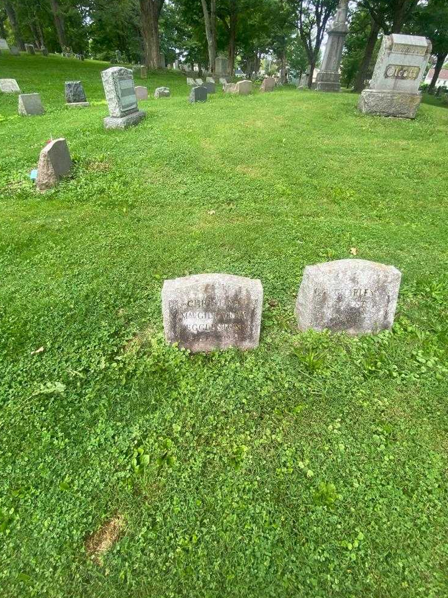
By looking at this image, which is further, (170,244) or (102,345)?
(170,244)

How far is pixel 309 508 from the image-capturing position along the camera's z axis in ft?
7.85

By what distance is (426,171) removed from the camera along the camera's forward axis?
7792mm

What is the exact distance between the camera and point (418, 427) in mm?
2884

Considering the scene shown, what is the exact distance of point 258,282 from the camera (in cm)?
338

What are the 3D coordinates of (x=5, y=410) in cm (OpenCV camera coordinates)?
(-197, 100, 300)

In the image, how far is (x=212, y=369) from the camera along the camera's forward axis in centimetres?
339

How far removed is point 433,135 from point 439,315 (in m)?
8.76

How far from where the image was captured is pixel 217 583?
2078 millimetres

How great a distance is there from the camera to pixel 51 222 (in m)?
5.76

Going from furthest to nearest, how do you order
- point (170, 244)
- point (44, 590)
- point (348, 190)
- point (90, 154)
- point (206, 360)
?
point (90, 154) → point (348, 190) → point (170, 244) → point (206, 360) → point (44, 590)

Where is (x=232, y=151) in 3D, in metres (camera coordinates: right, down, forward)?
(0.23, -3.80, 8.65)

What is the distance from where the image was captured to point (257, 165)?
7.93 meters

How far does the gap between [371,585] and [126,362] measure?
261 centimetres

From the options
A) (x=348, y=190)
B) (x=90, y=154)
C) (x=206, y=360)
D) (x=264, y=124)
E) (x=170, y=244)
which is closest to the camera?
(x=206, y=360)

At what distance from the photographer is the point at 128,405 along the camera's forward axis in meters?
3.05

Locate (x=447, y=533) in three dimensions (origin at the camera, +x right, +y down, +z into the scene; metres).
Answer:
(1.54, 1.61, 2.27)

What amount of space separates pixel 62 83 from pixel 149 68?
9.82m

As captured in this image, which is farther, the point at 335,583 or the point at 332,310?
the point at 332,310

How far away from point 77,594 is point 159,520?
1.97 ft

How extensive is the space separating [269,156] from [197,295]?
6.33m

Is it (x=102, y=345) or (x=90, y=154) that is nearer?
(x=102, y=345)

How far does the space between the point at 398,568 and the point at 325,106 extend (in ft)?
47.2
